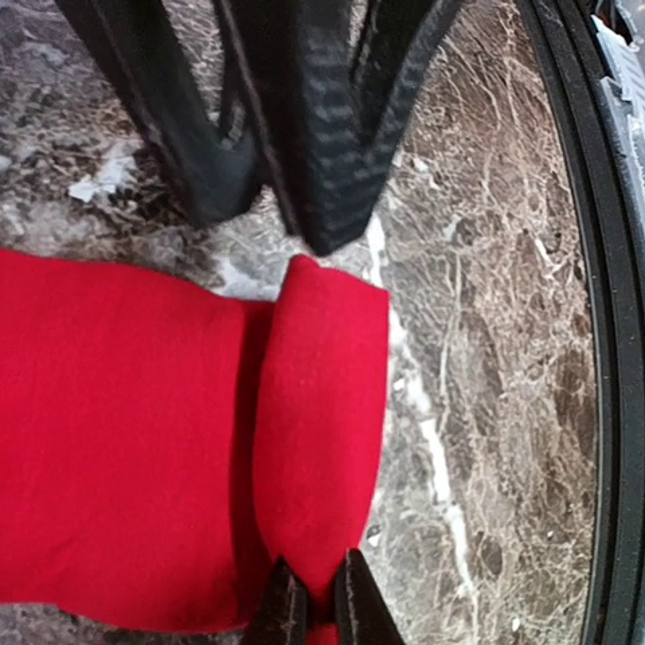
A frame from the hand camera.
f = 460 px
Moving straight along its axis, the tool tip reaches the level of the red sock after 1.1 centimeters.
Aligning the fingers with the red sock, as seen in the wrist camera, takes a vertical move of 2.6 centimeters up.
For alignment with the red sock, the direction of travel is left.
